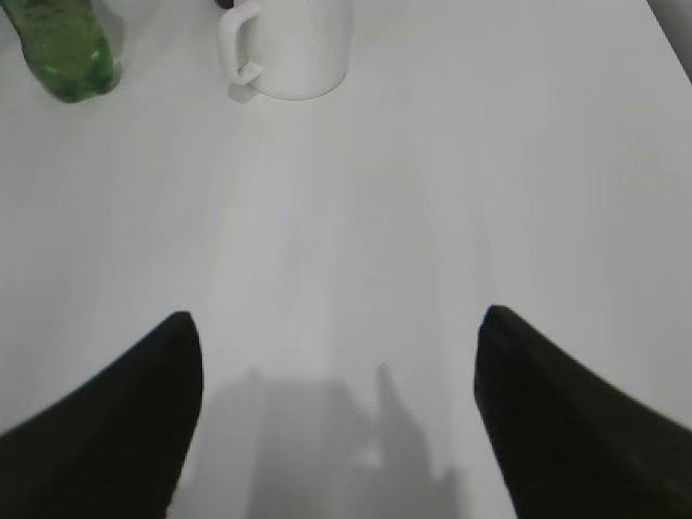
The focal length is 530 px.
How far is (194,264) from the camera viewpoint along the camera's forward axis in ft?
1.010

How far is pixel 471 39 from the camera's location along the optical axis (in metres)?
0.431

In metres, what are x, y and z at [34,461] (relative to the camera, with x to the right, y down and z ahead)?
(-0.040, 0.028, 0.068)

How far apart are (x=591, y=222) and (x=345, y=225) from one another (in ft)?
0.495

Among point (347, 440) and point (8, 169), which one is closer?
point (347, 440)

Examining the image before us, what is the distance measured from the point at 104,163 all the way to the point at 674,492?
0.365 meters

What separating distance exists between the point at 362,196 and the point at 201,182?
0.105 meters

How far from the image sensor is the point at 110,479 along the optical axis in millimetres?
78

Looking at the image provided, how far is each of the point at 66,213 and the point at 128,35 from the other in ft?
0.625

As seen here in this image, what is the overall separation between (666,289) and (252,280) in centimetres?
23.3

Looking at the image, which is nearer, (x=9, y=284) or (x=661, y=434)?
(x=661, y=434)

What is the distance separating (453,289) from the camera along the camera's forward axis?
298mm

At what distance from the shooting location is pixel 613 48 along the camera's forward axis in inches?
16.77

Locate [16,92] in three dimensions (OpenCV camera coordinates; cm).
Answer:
(-24.7, -11.0, 39.9)

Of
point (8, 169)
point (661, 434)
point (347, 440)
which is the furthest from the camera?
point (8, 169)

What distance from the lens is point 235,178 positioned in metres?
0.346

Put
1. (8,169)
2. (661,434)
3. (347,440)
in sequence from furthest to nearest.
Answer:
(8,169) > (347,440) > (661,434)

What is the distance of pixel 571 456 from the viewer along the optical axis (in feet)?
0.263

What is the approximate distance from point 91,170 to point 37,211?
1.67 inches

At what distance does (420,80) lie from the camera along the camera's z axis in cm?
40.3

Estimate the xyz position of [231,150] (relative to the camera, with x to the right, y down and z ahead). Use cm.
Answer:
(-7.9, -6.1, 36.2)

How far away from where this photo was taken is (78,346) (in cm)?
27.9

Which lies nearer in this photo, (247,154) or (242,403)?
(242,403)
